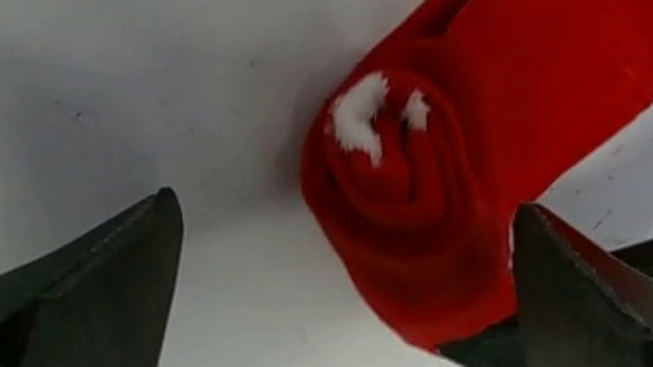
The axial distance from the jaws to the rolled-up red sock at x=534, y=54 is 4.8 cm.
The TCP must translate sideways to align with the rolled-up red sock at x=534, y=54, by 4.4 cm to the right.
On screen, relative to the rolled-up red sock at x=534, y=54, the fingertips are lower.
